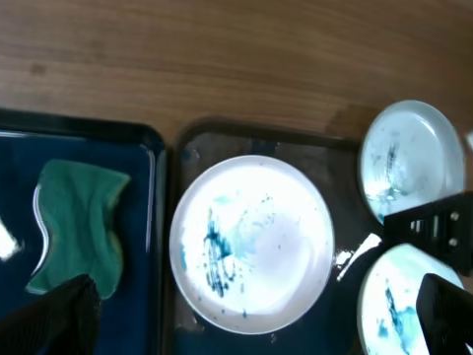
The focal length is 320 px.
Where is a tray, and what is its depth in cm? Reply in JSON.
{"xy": [217, 139], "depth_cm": 36.0}
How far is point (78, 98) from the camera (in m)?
0.315
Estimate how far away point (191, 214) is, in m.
0.329
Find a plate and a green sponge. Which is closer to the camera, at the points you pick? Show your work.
Plate: pixel (252, 246), depth ≈ 35.4 cm
Green sponge: pixel (79, 188), depth ≈ 27.2 cm
Comparison: 27.2 < 35.4
Closer: green sponge
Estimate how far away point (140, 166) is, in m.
0.324
